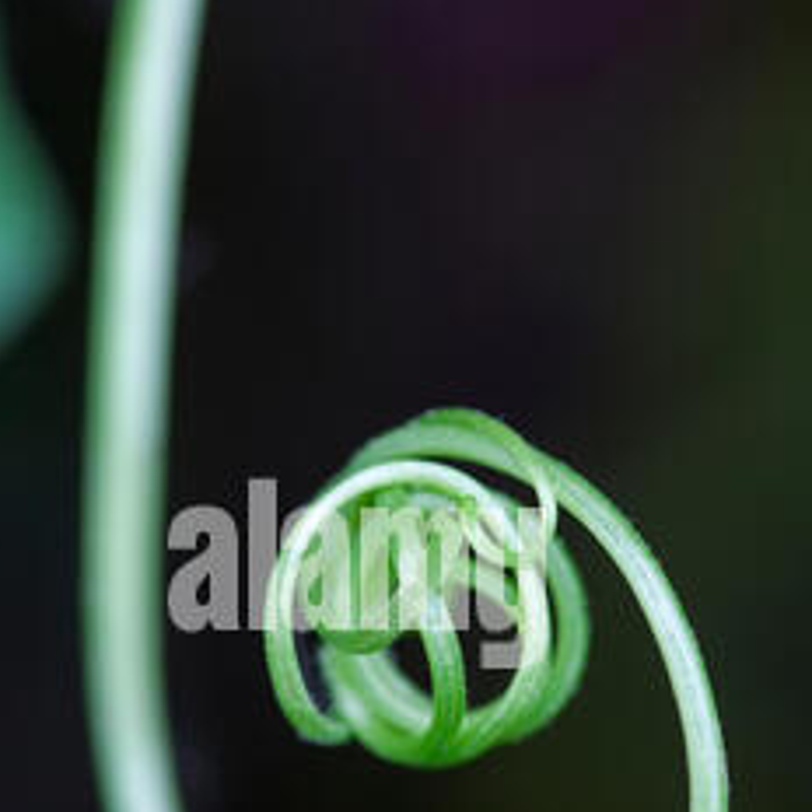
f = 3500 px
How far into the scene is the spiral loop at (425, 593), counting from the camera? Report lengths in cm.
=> 12cm
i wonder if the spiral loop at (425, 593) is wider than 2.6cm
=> No
